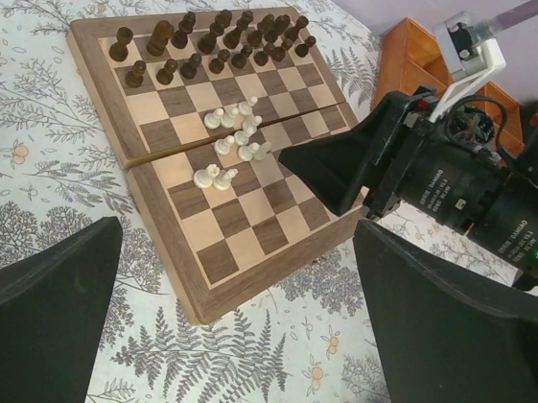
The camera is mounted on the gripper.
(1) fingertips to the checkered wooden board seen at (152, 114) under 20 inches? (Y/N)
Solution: Y
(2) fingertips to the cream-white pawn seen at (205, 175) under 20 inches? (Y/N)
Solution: Y
